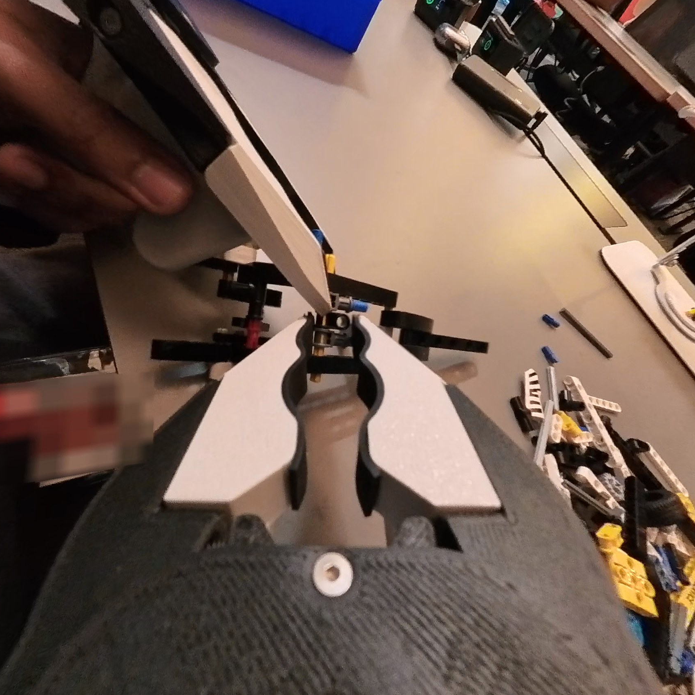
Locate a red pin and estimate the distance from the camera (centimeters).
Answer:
(254, 328), 14.2 centimeters

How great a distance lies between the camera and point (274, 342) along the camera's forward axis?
11.1cm

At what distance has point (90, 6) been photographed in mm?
78

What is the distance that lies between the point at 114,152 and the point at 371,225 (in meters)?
0.184

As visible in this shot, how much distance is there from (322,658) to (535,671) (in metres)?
0.027

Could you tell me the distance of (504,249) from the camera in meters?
0.331

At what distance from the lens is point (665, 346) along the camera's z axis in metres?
0.390

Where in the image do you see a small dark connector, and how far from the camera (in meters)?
(339, 322), 0.142 meters

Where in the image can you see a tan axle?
(318, 349)

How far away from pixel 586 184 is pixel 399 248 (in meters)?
0.464

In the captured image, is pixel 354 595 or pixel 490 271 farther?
pixel 490 271

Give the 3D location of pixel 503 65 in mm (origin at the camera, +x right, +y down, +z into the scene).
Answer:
(254, -465, 552)

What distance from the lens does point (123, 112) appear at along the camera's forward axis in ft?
0.341

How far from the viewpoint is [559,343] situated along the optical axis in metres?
0.298

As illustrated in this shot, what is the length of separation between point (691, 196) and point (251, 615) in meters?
4.407

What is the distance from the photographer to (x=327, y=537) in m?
0.147

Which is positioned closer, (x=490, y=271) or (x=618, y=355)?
(x=490, y=271)

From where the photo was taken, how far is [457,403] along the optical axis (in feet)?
0.291

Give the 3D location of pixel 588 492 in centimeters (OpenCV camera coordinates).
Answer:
(14.8, 9.0, 21.1)

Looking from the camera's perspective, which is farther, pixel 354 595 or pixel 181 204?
pixel 181 204
